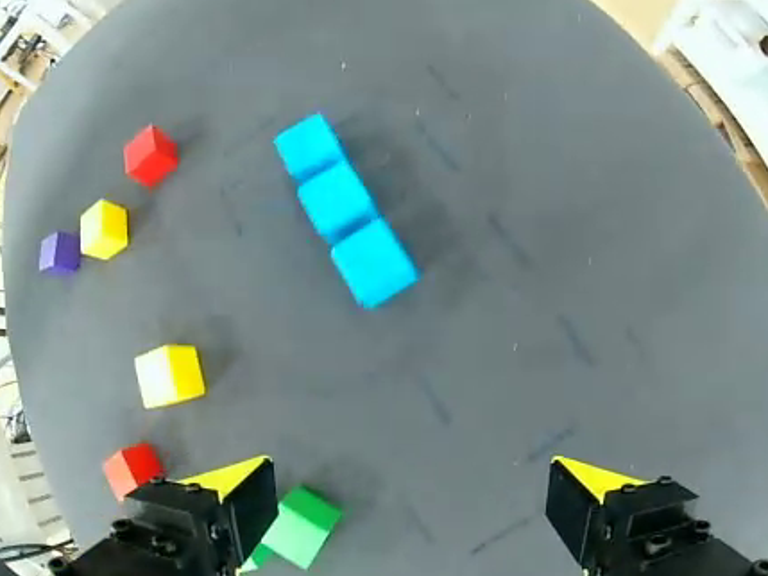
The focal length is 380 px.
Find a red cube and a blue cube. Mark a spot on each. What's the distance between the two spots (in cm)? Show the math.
Red cube: pixel (153, 154), depth ≈ 19.2 cm
Blue cube: pixel (375, 267), depth ≈ 17.6 cm
Offset in the image plane ≈ 19.0 cm
Depth offset = 19.2 - 17.6 = 1.6 cm
Total distance = √(offset in the image plane² + depth offset²) = √(19.0² + 1.6²) = 19.1 cm
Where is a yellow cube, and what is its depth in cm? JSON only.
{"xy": [169, 371], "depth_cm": 17.5}
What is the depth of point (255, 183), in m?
0.213
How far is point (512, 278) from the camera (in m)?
0.203
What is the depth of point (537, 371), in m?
0.199
